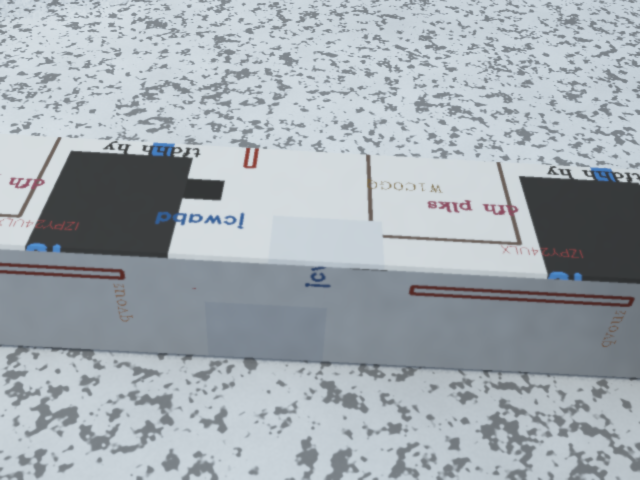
1. depth of the spot at <63, 214>
17.7 centimeters
2. dist the spot at <598, 361> to the spot at <539, 312>?
2.5 centimeters
3. Give me the range from the camera to the spot at <408, 243>.
17.6 centimeters
4. If you stretched a string from the spot at <55, 374> straight to the spot at <409, 133>, how long would it be?
15.1 centimeters
5. Which is nearer to us in this shot, the spot at <409, 133> or the spot at <539, 312>?
the spot at <539, 312>
6. need distance the spot at <169, 181> to the spot at <63, 214>
2.7 centimeters
